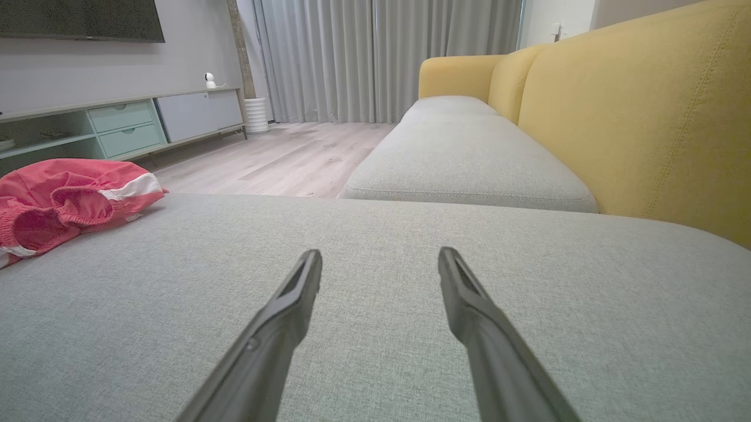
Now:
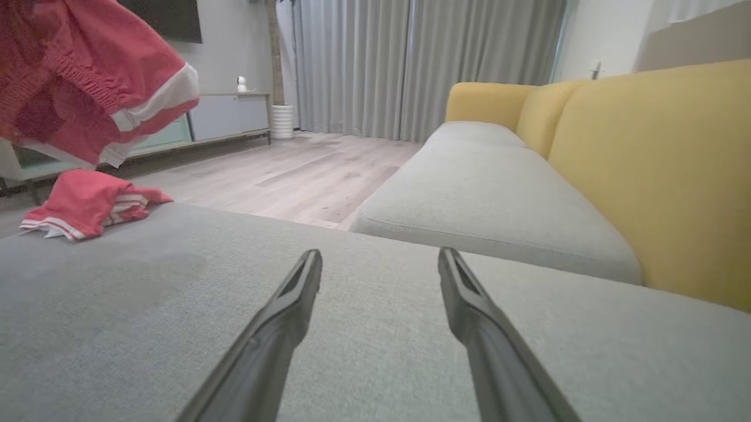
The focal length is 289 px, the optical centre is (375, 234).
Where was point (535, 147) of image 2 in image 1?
[505, 113]
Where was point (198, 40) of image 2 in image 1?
[160, 39]
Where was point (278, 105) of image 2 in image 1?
[250, 98]
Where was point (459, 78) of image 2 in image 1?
[428, 55]
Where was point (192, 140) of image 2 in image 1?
[168, 143]
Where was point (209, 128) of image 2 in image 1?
[183, 128]
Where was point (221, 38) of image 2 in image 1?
[183, 35]
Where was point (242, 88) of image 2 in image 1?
[211, 84]
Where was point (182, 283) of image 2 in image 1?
[202, 244]
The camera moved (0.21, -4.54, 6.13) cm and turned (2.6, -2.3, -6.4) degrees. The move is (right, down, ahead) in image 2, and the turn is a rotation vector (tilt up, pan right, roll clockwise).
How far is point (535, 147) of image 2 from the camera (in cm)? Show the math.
Same point in image 1: (505, 113)
Lens distortion: small
With the camera's turn undone = (505, 113) rotated by (-2.6, 2.3, 6.4) degrees = (529, 142)
Parallax in x = 529 - 535 = -6 px, too small to triangulate
Depth by eye ~ 151.3 cm
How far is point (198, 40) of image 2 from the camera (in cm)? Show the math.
Same point in image 1: (160, 39)
Lens distortion: too large to triangulate
Depth by eye ~ 228.0 cm
